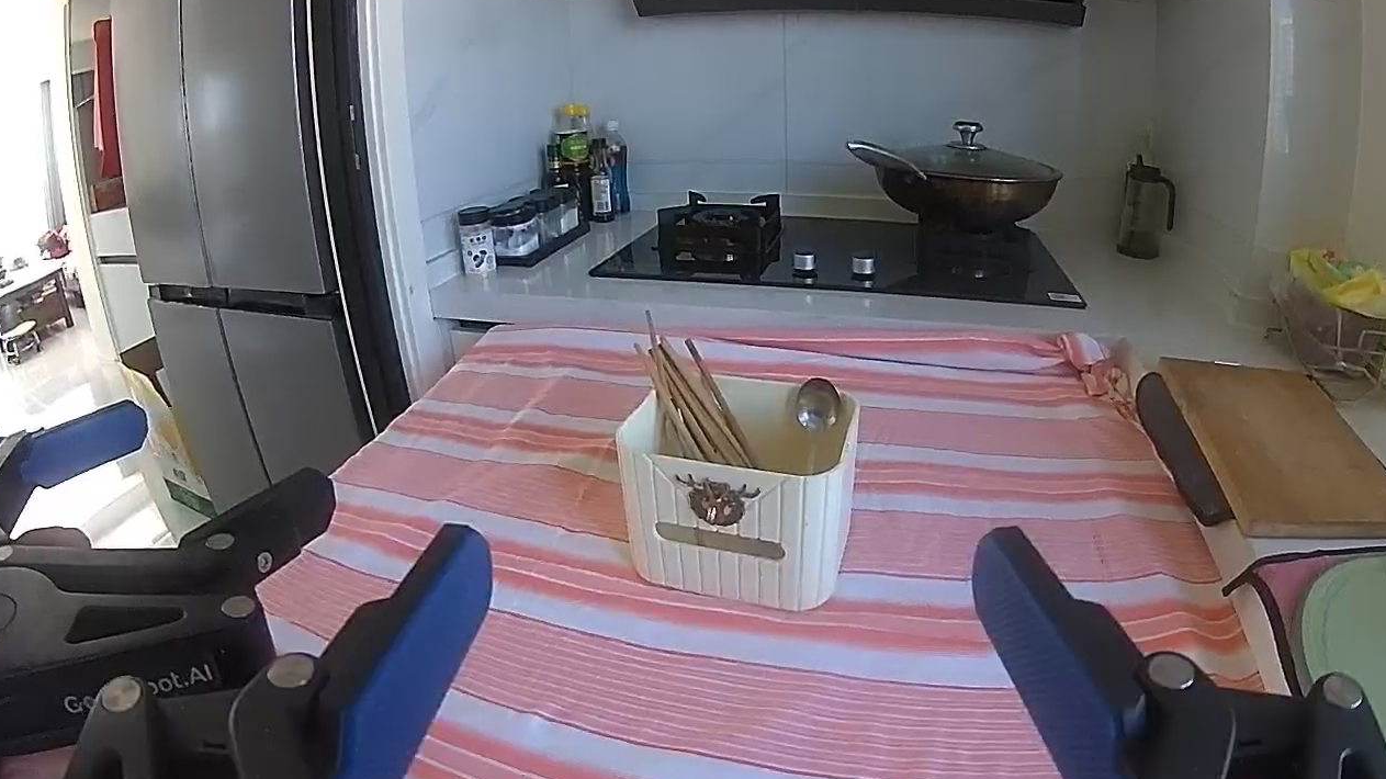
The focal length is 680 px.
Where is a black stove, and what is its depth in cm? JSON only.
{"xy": [700, 241], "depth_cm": 113.3}
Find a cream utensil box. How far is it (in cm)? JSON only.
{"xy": [743, 533], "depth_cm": 45.4}
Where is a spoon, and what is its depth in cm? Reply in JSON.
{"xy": [817, 401], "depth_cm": 52.9}
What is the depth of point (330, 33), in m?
0.798
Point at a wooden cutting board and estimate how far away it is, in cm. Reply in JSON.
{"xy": [1286, 460], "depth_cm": 45.4}
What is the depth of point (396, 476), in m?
0.630
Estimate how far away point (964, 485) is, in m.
0.601
